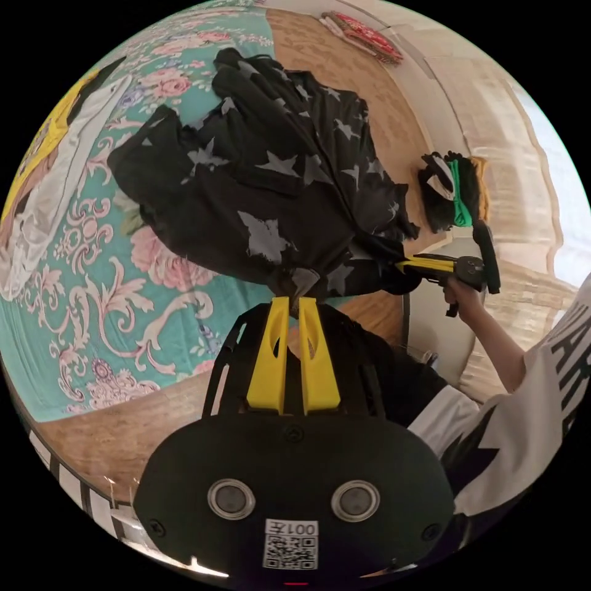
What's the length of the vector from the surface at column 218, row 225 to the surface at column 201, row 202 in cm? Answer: Approximately 4.6 cm.
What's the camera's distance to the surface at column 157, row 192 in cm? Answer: It's roughly 18.0 cm from the lens.
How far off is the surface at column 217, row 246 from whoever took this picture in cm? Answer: The camera is 23.9 cm from the surface at column 217, row 246.
